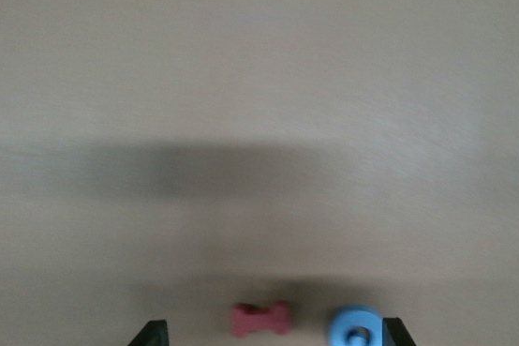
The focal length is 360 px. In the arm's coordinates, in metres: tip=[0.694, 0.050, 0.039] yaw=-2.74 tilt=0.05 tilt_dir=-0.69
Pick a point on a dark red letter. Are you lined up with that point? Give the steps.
Dark red letter: at (261, 318)
Where the gripper would land: (282, 289)
Offset right in the picture ≈ -0.011 m
Offset up in the picture ≈ -0.014 m
Picture right, in the arm's axes = (cos(yaw), sin(yaw)) = (cos(-2.74), sin(-2.74)) = (-0.920, -0.391)
Picture up, in the arm's axes = (-sin(yaw), cos(yaw)) = (0.391, -0.920)
Move = offset right × picture right + offset up × picture up = -0.011 × (-0.920, -0.391) + (-0.014) × (0.391, -0.920) = (0.005, 0.017) m
Goal = tip + move = (0.694, 0.050) + (0.005, 0.017) = (0.699, 0.067) m
Distance to move = √(0.005² + 0.017²) = 0.018 m
Lined up (within 0.02 m)? 0.018 < 0.02, so yes
